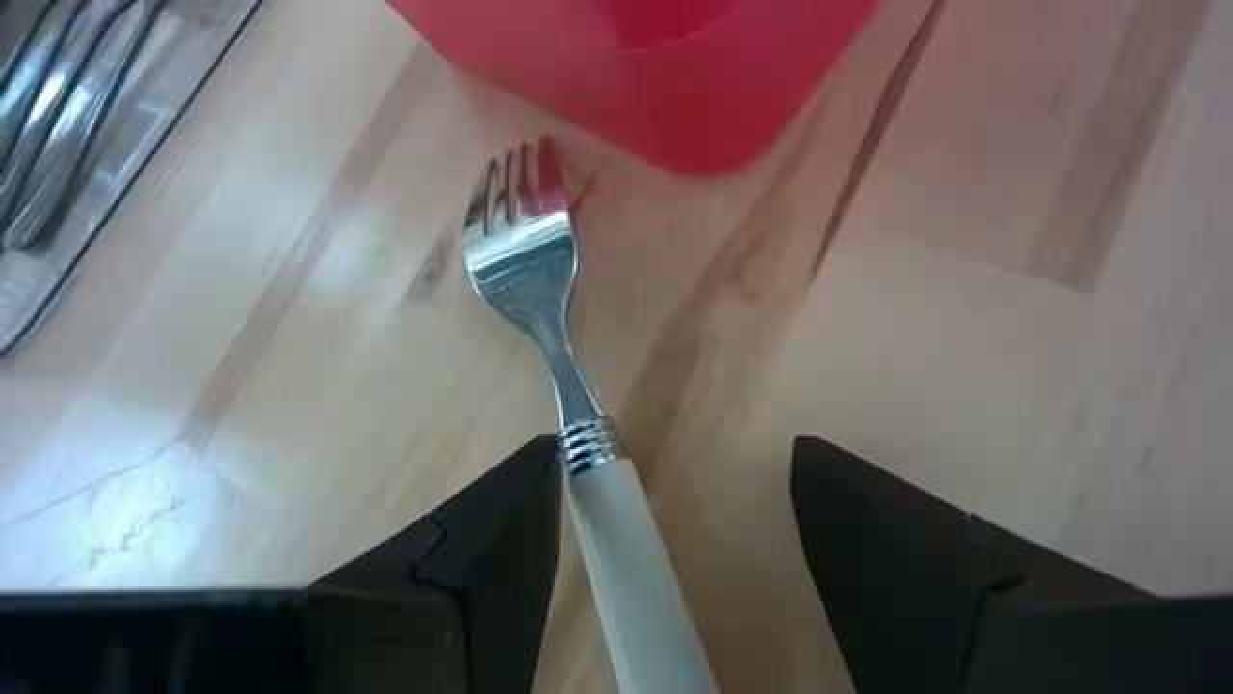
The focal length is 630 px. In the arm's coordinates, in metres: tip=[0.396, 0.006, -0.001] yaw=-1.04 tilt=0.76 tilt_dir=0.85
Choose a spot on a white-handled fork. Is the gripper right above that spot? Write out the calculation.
White-handled fork: at (559, 386)
Where the gripper would land: (687, 469)
Gap right in the picture ≈ -0.024 m
Gap up in the picture ≈ 0.018 m
Picture right, in the arm's axes = (cos(yaw), sin(yaw)) = (cos(-1.04), sin(-1.04)) = (0.506, -0.862)
Picture up, in the arm's axes = (-sin(yaw), cos(yaw)) = (0.862, 0.506)
Move = gap right × picture right + gap up × picture up = -0.024 × (0.506, -0.862) + 0.018 × (0.862, 0.506) = (0.003, 0.030) m
Goal = tip + move = (0.396, 0.006) + (0.003, 0.030) = (0.399, 0.036) m
Length of the move = √(0.003² + 0.030²) = 0.030 m
Lined up (within 0.02 m)? 0.030 ≥ 0.02, so no
